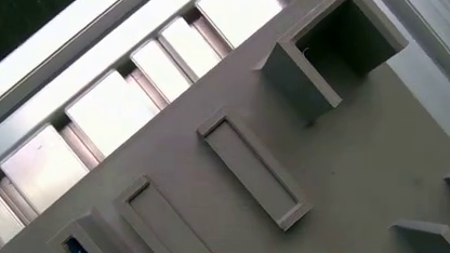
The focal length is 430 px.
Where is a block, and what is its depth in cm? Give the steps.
Position in the image: (233, 142)
Endpoints: (211, 116), (300, 218)
Size in the image = sqrt((300 - 211)**2 + (218 - 116)**2) = 135 px
Real size ~ 5.8 cm
Depth = focal length * real size / size in the image = 430 * 5.8 / 135 = 18.5 cm
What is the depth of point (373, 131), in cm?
19.6
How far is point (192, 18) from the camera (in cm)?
20.4
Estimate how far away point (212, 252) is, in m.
0.19
